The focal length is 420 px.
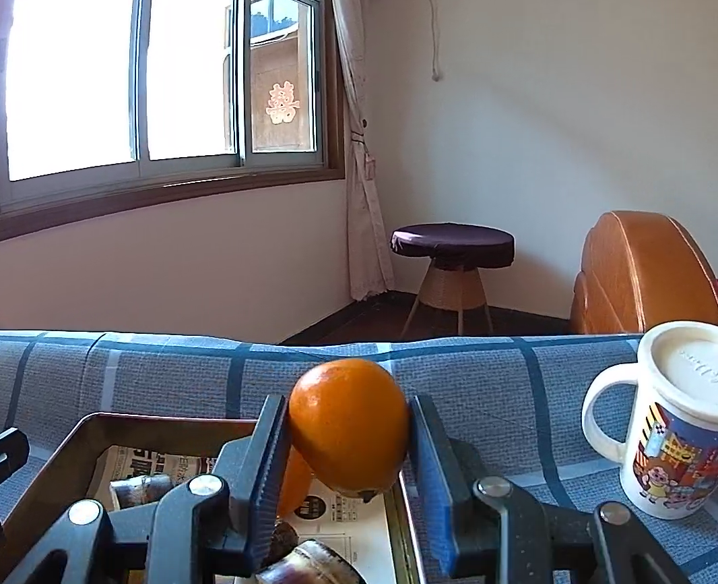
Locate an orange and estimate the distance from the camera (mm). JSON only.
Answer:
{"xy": [348, 425], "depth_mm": 102}

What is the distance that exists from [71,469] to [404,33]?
2.64m

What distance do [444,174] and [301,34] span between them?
3.789 ft

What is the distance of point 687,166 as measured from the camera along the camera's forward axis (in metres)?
1.65

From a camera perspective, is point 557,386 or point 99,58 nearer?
point 557,386

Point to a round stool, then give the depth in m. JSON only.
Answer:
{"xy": [452, 253], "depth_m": 1.830}

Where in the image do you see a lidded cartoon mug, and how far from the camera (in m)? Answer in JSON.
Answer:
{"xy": [688, 419], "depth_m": 0.152}

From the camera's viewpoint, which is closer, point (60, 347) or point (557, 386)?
point (557, 386)

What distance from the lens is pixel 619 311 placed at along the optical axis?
1.03 m

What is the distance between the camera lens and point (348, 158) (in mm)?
2260

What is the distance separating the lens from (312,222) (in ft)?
6.84

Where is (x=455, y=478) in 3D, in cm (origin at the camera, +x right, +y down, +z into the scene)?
(2.1, 3.9, 8.0)

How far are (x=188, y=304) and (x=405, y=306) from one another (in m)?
1.39

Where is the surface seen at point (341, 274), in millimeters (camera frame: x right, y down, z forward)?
(-99, -99, 2400)

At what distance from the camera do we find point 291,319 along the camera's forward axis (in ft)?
6.70

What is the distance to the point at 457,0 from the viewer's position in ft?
6.43

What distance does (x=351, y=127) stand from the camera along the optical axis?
2209mm

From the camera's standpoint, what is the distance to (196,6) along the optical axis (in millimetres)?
1326

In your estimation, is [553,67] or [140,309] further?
[553,67]

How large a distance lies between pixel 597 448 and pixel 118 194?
4.494 ft
